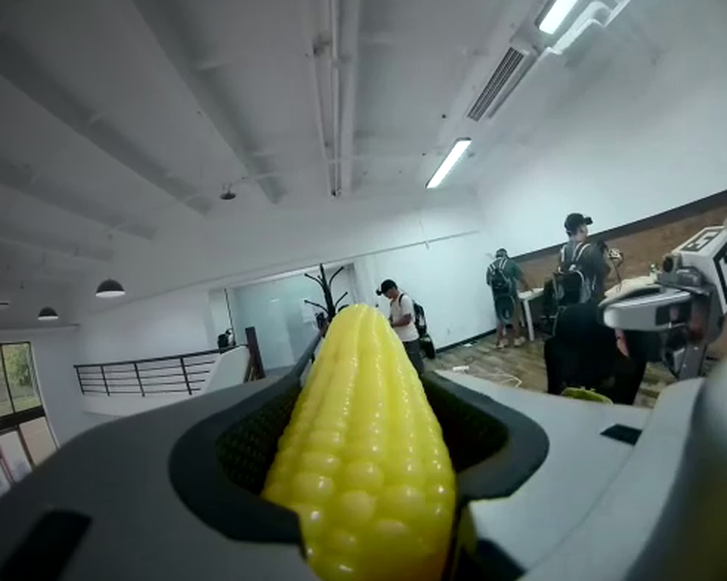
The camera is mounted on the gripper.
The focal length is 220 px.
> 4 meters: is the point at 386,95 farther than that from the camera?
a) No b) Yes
a)
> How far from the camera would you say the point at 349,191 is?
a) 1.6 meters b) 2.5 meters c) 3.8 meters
c)
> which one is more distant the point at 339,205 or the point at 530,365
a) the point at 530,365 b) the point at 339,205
b)
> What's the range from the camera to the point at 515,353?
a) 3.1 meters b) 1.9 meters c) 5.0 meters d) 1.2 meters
a)
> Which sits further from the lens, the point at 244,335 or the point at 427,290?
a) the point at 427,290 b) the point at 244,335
b)
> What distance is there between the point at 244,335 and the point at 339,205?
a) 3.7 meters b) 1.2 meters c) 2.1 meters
a)
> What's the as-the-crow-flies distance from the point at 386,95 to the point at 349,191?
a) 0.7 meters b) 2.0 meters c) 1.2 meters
b)
